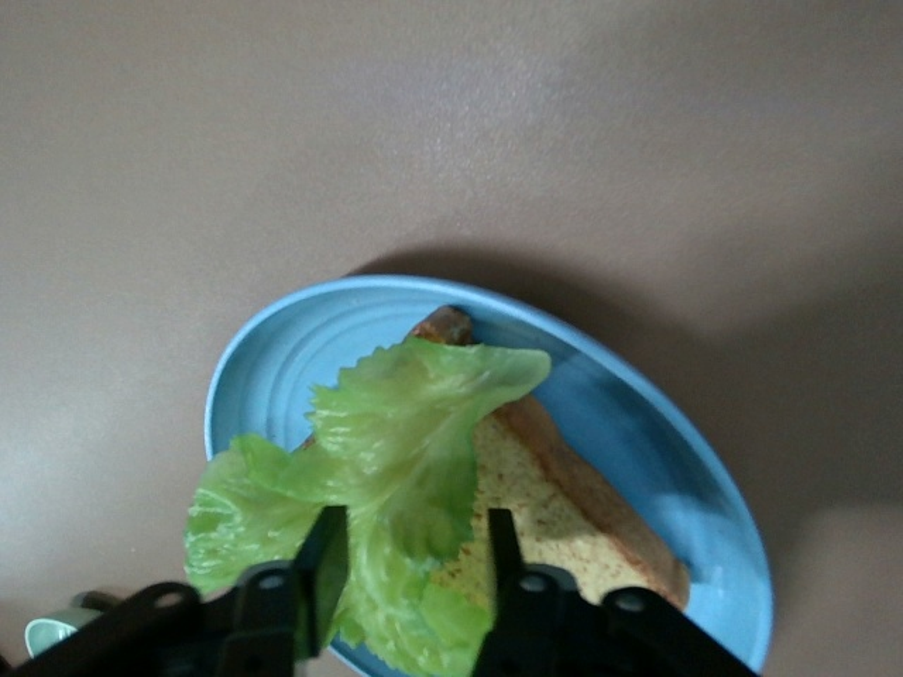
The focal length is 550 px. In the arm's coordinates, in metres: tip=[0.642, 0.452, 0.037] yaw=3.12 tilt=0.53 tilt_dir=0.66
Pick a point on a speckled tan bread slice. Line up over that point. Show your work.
Speckled tan bread slice: pixel (566, 516)
Going straight down, the gripper lands at: (419, 539)
Offset right in the image ≈ 0.040 m
Offset up in the image ≈ 0.004 m
Image right, in the arm's axes = (cos(yaw), sin(yaw)) = (cos(3.12), sin(3.12)) = (-1.000, 0.022)
Image up, in the arm's axes = (-sin(yaw), cos(yaw)) = (-0.022, -1.000)
Move = offset right · image right + offset up · image up = 0.040 · (-1.000, 0.022) + 0.004 · (-0.022, -1.000) = (-0.040, -0.003) m
Target = tip + move = (0.642, 0.452) + (-0.040, -0.003) = (0.602, 0.449) m
Distance to move = √((-0.040)² + (-0.003)²) = 0.040 m
Lined up before moving (within 0.02 m)? 0.040 ≥ 0.02, so no
